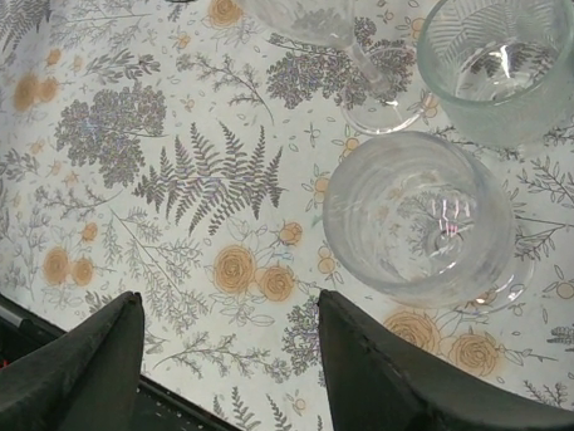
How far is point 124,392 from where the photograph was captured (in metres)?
0.118

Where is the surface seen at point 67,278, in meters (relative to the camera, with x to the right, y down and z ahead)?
(-0.221, 0.063, 0.523)

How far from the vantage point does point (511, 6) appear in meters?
0.290

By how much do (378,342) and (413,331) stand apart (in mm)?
275

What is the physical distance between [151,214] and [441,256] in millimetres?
330

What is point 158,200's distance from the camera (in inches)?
19.11

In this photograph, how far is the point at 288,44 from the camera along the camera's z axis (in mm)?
453

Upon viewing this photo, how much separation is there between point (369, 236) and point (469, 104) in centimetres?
9.5

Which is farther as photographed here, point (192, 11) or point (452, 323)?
point (192, 11)

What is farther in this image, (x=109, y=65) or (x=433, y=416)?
(x=109, y=65)

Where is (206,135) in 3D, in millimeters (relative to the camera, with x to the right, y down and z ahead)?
(-72, -70, 474)

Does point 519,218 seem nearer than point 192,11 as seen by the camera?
Yes

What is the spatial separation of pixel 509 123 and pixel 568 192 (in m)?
0.092

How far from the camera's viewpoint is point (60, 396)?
0.253ft

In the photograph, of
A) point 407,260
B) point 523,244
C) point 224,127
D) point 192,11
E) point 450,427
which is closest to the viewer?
point 450,427

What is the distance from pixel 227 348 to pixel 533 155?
0.837ft

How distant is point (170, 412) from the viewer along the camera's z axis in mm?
438

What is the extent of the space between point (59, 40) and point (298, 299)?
0.416 meters

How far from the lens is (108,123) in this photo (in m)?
0.534

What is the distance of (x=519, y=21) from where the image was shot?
0.991 feet

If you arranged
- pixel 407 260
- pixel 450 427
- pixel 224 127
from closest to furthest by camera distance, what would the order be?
1. pixel 450 427
2. pixel 407 260
3. pixel 224 127

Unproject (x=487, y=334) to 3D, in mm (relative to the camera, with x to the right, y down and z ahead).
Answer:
(123, 74, 345)

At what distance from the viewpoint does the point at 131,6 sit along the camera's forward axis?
55.0 cm
